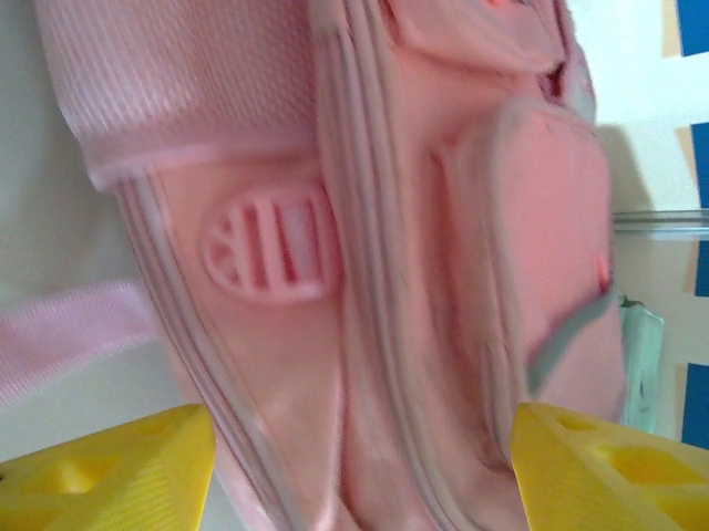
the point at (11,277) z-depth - 0.144m
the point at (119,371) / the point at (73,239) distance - 0.054m
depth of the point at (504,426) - 0.147m
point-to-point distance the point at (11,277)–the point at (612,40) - 0.523m
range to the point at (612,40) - 0.431m
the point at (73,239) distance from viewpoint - 0.157m
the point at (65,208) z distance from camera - 0.155m
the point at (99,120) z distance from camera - 0.124m
